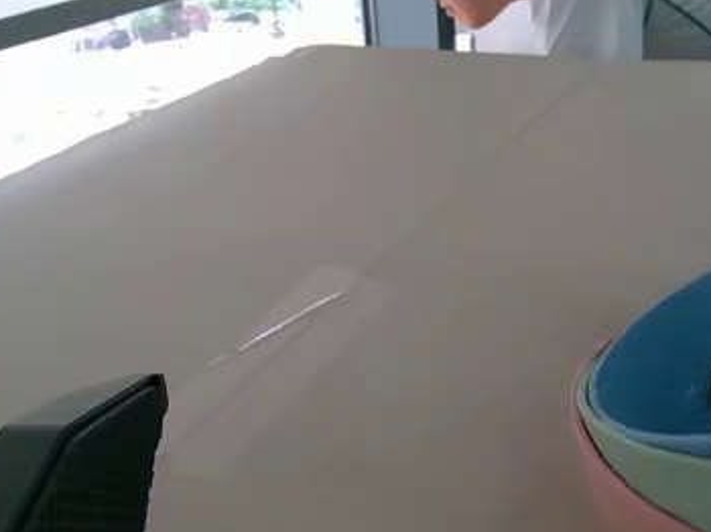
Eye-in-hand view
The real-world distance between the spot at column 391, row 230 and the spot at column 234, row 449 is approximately 8.6 inches.
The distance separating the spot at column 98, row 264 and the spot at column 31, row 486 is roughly 18.8 inches.
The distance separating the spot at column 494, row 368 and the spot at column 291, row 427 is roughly 3.9 inches.
